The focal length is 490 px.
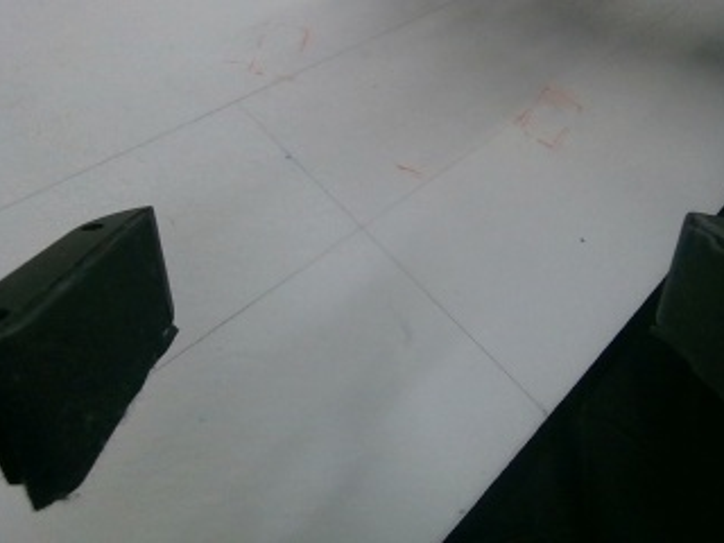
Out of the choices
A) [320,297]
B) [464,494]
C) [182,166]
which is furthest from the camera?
[182,166]

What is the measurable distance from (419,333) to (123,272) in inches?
5.26

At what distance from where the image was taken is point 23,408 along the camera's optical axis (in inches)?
2.32

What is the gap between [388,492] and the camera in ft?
0.534

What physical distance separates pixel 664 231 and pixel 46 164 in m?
0.285

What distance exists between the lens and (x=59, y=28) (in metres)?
0.246

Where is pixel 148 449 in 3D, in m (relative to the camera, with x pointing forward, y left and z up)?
(0.159, 0.068, -0.057)

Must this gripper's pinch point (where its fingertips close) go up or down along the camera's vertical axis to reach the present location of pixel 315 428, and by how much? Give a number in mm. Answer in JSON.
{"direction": "down", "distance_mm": 48}

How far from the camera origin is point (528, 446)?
17.8 centimetres

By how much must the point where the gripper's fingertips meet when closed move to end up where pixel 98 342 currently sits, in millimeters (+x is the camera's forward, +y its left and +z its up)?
(-42, 52, -4)

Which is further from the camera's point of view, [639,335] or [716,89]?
[716,89]

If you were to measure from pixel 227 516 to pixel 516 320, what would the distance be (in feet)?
0.426

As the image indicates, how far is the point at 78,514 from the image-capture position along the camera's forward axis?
14.8cm

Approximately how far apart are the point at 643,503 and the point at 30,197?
0.856 ft

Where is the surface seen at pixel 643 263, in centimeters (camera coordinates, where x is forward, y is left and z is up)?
(22.7, -13.4, 0.4)

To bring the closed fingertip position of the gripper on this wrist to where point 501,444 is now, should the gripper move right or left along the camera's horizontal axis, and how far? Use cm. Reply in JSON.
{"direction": "right", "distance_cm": 3.5}

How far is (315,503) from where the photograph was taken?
158 millimetres

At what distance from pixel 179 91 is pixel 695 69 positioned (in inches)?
12.52

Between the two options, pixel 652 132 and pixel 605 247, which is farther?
pixel 652 132

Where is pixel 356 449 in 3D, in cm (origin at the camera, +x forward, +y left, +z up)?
(16.8, 0.2, -6.1)

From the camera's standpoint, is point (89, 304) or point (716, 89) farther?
point (716, 89)

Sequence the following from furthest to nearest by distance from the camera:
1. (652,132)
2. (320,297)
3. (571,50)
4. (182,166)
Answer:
(571,50)
(652,132)
(182,166)
(320,297)

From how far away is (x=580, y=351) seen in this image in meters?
0.199

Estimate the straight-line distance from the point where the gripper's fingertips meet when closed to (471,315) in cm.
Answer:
9.3

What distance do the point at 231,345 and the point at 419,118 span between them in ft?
0.487

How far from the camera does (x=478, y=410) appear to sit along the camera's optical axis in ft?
0.592

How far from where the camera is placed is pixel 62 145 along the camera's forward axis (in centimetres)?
21.2
